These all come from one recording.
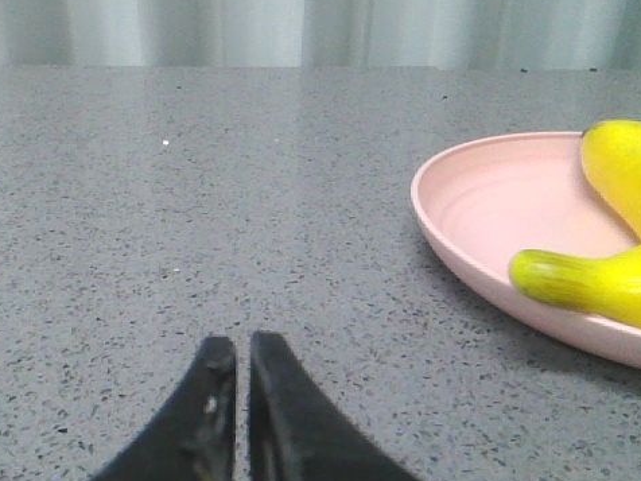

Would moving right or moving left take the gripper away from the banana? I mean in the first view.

left

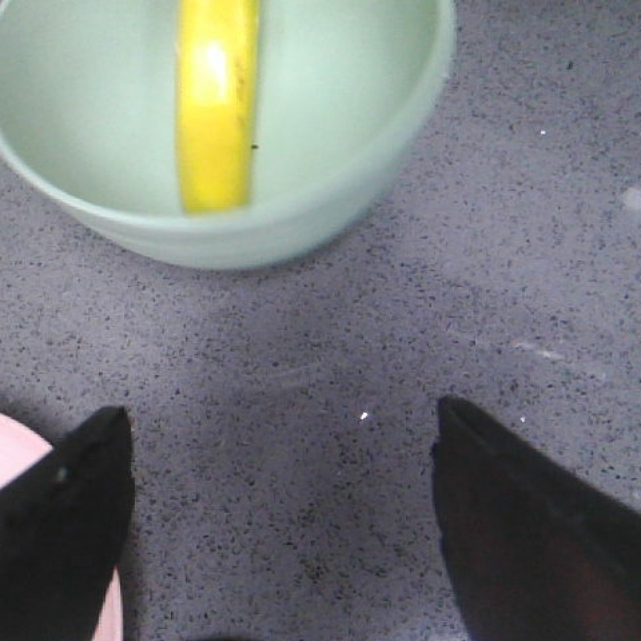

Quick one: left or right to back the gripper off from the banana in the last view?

right

